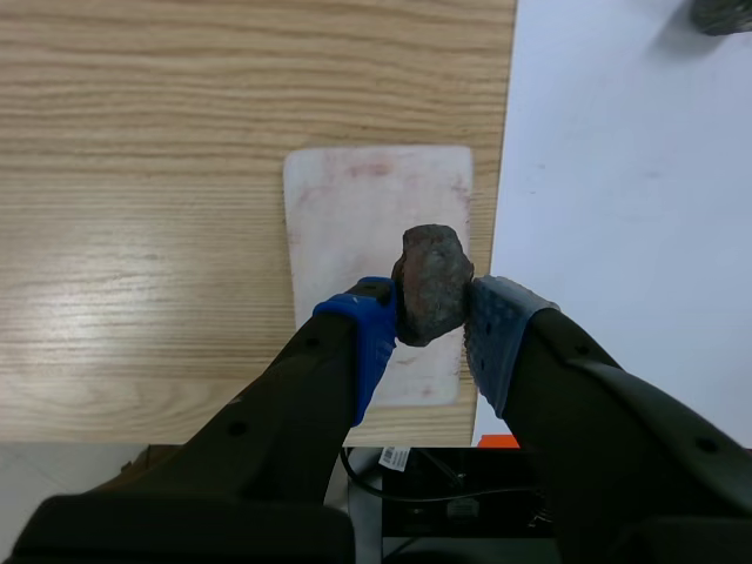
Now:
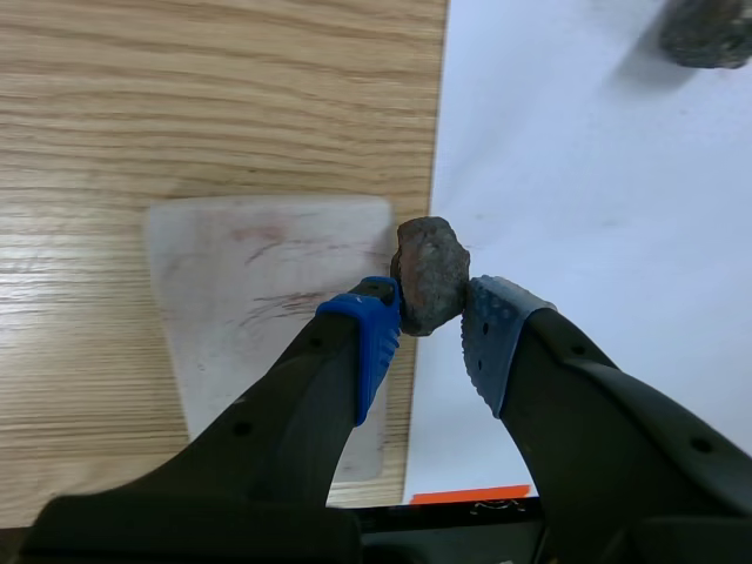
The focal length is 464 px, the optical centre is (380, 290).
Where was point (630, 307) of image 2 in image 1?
[677, 252]
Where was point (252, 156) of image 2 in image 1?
[364, 116]
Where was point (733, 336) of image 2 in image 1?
out of view
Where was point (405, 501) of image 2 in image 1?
[474, 442]
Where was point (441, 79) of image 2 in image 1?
[511, 53]
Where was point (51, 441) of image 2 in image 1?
[183, 362]
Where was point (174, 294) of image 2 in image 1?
[301, 220]
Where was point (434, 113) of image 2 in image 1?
[506, 80]
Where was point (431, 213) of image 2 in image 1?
[502, 163]
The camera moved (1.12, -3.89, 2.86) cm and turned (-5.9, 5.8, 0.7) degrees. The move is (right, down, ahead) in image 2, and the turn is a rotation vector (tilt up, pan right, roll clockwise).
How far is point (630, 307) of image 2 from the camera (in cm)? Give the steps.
In image 1: (677, 252)
Lens distortion: small
Corrected for the turn = (677, 252) rotated by (5.9, -5.8, -0.7) degrees = (617, 204)
Parallax in y = 204 - 307 = -103 px
Pixels from centre = 204 - 290 = -86 px
Depth = (focal length * move down - pixels from centre * move ahead) / parallax = (464 * (-3.89) - (-86) * 2.86) / (-103) = (-1804.96 - (-245.96)) / (-103) = -1559 / (-103) = 15.1 cm
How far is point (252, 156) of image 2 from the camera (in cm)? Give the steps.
In image 1: (364, 116)
Lens distortion: small
Corrected for the turn = (364, 116) rotated by (5.9, -5.8, -0.7) degrees = (312, 58)
Parallax in y = 58 - 156 = -98 px
Pixels from centre = 58 - 290 = -232 px
Depth = (focal length * move down - pixels from centre * move ahead) / parallax = (464 * (-3.89) - (-232) * 2.86) / (-98) = (-1804.96 - (-663.52)) / (-98) = -1141.44 / (-98) = 11.6 cm
